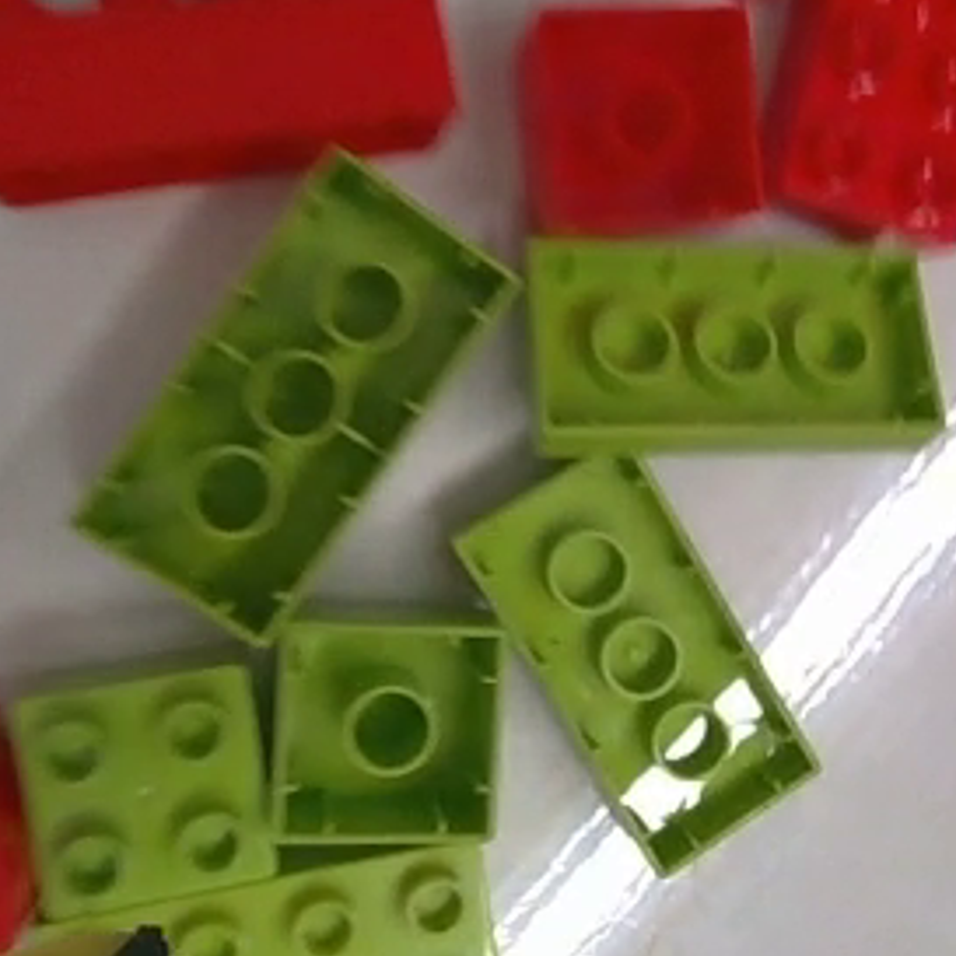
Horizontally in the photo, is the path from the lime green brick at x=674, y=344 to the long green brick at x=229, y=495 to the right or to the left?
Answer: left
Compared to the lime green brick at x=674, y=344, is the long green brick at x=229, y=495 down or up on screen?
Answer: down
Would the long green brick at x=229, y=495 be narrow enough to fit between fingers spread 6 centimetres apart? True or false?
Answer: True.
